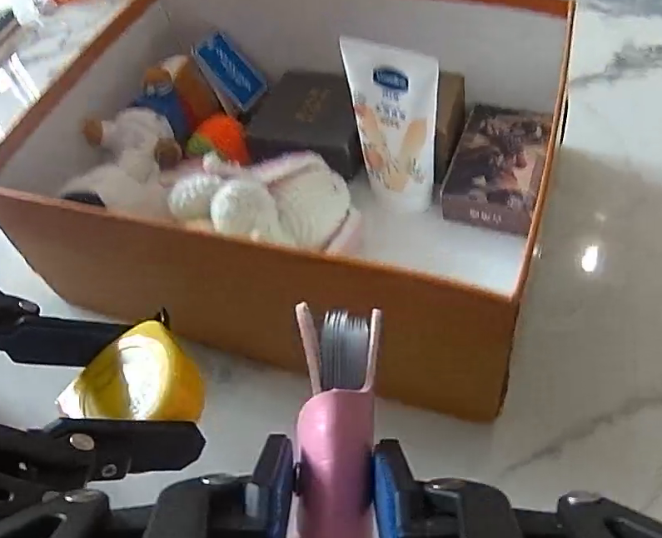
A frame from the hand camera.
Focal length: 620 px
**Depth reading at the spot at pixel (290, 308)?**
10.9 inches, roughly.

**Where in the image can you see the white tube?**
(395, 119)

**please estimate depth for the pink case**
The pink case sits about 4.9 inches away.

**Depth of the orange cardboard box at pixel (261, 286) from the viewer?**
Estimated at 10.7 inches.

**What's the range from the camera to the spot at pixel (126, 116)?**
15.2 inches from the camera.

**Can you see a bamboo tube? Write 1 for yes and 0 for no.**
0

